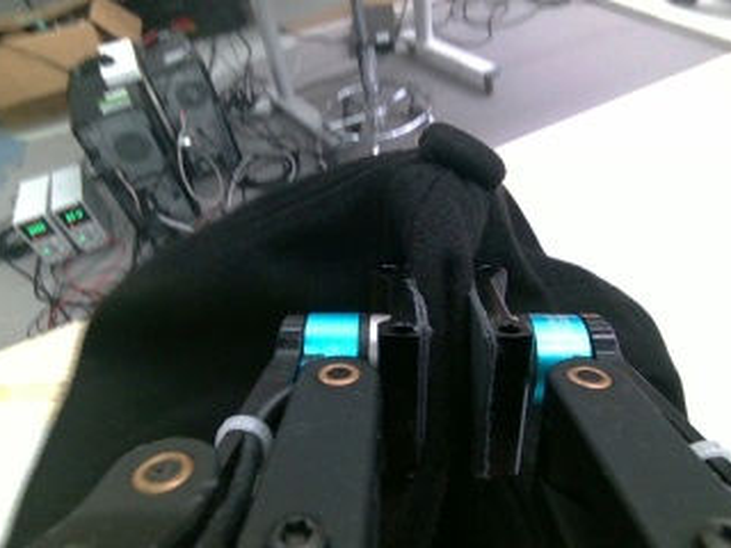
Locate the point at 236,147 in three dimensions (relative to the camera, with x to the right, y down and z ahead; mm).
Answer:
(-384, -379, 1498)

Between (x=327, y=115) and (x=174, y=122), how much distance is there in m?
0.426

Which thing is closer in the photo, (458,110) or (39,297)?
(39,297)

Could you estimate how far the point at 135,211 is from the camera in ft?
4.174

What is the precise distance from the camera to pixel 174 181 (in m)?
1.288

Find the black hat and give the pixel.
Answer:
[439, 215]

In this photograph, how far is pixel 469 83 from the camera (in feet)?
5.557

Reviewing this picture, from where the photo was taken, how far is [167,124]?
1325 millimetres

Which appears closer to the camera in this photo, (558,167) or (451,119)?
(558,167)

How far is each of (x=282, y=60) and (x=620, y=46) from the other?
119.0cm

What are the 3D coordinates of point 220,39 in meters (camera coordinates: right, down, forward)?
(-0.652, -1.057, 2.258)

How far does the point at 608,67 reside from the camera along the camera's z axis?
1.638 metres

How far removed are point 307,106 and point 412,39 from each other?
572mm

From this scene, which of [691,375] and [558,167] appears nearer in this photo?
[691,375]

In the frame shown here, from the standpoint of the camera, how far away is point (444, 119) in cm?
155.4

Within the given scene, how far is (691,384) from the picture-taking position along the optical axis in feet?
0.675

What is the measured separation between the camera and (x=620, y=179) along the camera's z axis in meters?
0.310

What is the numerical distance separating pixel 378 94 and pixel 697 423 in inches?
51.37
